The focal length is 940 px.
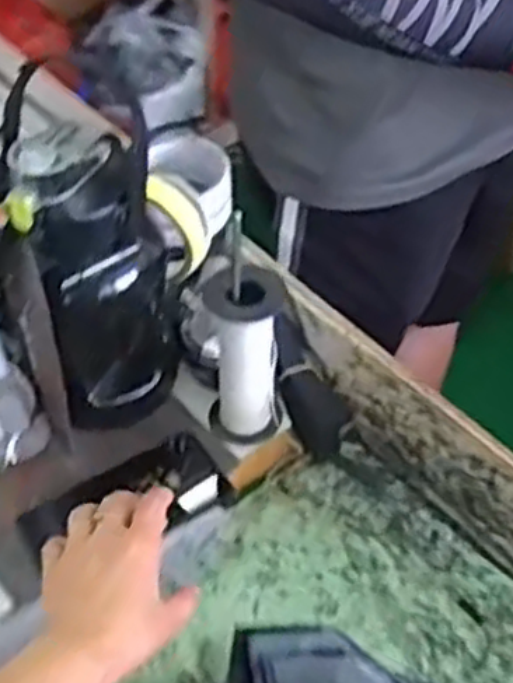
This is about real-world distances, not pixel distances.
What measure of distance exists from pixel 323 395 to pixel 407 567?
0.495ft

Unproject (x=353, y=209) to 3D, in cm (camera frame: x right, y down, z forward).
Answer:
(9.0, -12.1, 91.8)

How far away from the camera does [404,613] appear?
69.0 cm

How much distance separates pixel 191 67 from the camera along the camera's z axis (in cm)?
209.3

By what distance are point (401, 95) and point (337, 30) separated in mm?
161

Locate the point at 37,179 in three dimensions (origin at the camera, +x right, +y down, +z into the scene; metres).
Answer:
(-0.143, -0.103, 0.622)

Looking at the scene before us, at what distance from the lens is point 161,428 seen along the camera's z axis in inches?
29.99

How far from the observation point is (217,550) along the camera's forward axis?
0.725 meters

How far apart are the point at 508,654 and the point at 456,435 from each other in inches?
6.34

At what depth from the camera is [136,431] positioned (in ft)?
2.457

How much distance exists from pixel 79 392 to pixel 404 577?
0.938ft

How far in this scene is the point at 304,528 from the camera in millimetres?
742

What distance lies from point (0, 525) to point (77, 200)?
0.829 ft

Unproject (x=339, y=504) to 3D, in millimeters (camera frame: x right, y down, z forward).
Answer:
(67, 133, 758)

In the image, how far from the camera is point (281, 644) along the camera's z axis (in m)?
0.562

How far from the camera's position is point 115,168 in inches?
25.21

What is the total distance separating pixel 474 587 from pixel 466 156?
41.3cm

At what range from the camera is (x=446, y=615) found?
0.691 m
